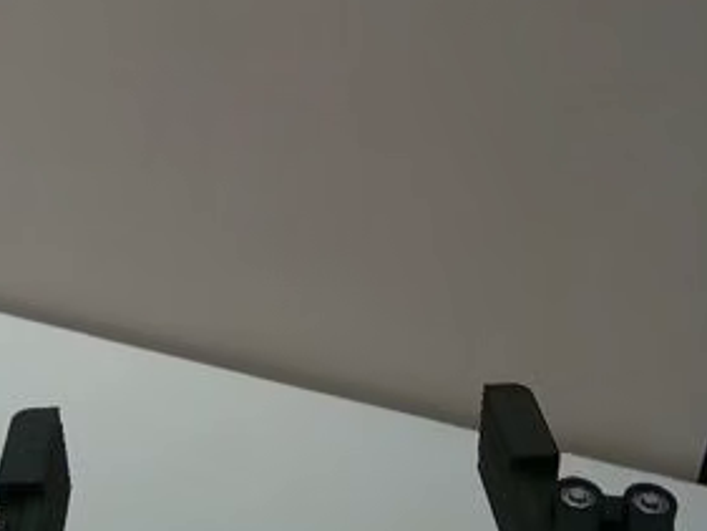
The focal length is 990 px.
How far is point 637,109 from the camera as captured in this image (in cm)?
38.0

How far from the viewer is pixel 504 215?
0.416 metres

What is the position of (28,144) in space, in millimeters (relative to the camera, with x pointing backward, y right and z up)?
(-460, -156, 58)

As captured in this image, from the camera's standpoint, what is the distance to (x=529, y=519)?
0.502 ft

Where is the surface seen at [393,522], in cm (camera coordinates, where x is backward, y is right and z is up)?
(-41.6, 1.5, -10.3)

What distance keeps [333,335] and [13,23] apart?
206 mm

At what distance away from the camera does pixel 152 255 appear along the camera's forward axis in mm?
473

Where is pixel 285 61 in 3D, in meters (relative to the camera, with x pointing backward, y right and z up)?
(-0.406, -0.028, 0.085)

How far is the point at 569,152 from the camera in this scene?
1.297 feet

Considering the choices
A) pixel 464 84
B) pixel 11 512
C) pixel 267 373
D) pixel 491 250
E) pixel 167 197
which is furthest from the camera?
pixel 267 373

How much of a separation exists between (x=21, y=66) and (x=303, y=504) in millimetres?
231

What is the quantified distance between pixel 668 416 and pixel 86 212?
27.7cm

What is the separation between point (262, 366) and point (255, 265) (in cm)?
5.7

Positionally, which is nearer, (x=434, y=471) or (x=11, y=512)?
(x=11, y=512)

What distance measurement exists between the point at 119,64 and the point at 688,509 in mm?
305

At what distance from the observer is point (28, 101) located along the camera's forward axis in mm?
448

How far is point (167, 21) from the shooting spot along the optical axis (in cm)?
41.0

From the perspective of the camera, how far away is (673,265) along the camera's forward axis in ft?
1.340

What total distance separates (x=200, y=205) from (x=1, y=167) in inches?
4.17

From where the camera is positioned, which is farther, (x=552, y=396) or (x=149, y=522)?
(x=552, y=396)

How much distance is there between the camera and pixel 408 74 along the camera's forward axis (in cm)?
39.6

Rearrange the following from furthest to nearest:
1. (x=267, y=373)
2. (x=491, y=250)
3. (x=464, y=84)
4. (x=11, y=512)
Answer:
(x=267, y=373), (x=491, y=250), (x=464, y=84), (x=11, y=512)
